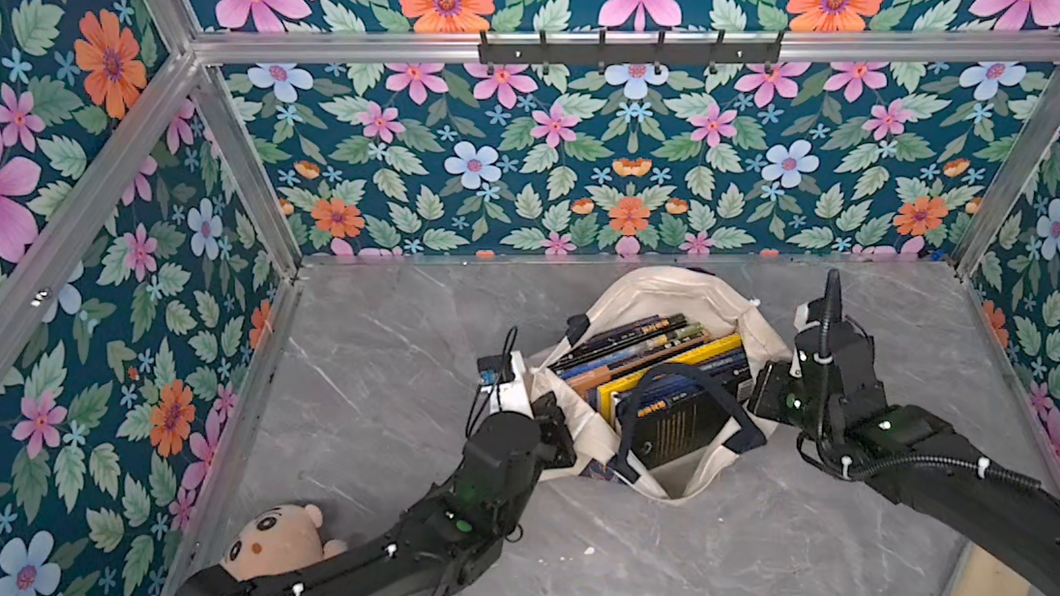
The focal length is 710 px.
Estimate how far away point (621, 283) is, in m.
0.849
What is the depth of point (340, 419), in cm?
103.5
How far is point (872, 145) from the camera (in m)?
1.095
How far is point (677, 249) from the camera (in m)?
1.259
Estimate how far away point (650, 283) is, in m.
0.871
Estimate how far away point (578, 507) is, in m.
0.947
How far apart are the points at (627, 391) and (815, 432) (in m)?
0.266
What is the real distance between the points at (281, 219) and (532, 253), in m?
0.424
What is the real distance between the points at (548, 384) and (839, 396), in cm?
35.3
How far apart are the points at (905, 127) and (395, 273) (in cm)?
85.1
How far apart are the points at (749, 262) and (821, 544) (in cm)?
51.8
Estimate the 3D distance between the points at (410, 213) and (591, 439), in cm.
58.1
